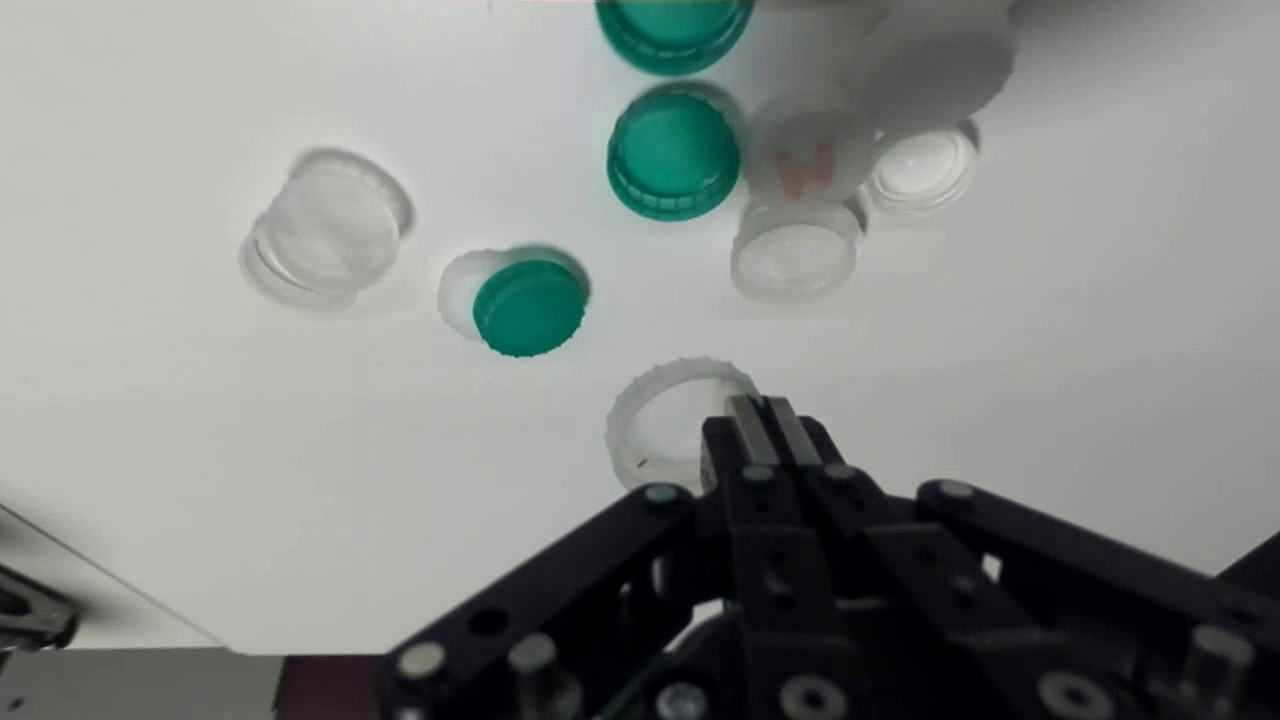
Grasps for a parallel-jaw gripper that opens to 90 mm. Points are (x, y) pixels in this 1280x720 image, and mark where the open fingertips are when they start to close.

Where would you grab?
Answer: [[497, 213], [540, 364]]

